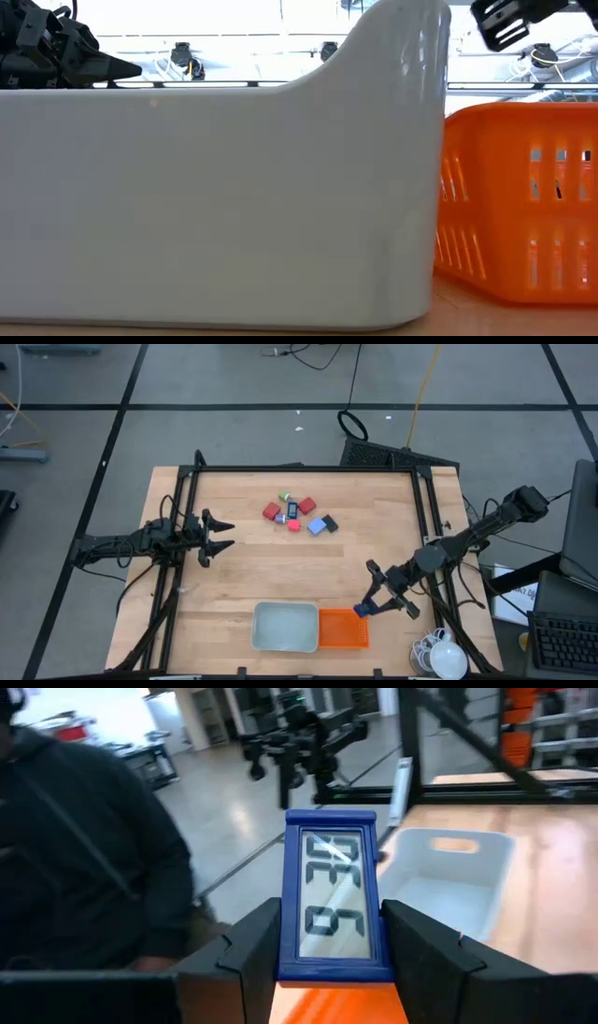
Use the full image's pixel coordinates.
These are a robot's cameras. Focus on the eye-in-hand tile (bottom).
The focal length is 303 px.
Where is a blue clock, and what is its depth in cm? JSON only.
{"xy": [329, 895], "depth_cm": 10.3}
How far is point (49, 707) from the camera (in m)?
4.038
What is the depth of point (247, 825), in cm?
328.7
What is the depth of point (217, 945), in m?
0.069
